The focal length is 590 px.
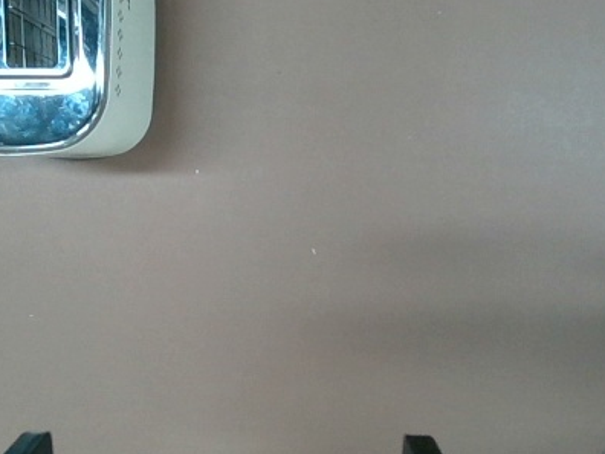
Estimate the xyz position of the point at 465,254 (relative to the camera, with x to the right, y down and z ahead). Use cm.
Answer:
(16.2, 2.8, 60.4)

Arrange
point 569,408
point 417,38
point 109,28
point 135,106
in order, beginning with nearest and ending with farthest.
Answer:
point 109,28, point 135,106, point 417,38, point 569,408

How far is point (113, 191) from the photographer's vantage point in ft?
1.909

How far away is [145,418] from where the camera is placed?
0.607 m

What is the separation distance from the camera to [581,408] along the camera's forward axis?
62.6 cm

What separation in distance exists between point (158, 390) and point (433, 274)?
1.008 ft

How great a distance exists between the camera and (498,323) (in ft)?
2.010

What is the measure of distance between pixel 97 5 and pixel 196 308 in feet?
1.013

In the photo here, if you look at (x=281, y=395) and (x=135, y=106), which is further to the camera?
(x=281, y=395)

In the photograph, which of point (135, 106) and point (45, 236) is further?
point (45, 236)

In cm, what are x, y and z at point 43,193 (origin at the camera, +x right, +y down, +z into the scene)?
(-26.0, -3.4, 57.9)

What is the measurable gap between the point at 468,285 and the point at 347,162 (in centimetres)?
17.4

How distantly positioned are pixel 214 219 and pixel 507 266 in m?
0.298

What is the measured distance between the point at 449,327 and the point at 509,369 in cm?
7.7

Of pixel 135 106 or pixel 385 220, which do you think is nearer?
pixel 135 106

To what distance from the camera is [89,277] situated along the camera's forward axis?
590mm

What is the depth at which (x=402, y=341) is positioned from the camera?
61.0 cm

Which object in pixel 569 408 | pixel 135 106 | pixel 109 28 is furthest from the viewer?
pixel 569 408

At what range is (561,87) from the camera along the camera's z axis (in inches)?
23.26

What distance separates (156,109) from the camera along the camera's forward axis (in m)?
0.575

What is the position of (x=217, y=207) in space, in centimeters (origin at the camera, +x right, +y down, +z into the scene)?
(-8.5, -1.9, 58.8)

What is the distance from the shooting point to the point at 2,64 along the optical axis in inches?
15.64

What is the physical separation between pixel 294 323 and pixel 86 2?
1.159 feet
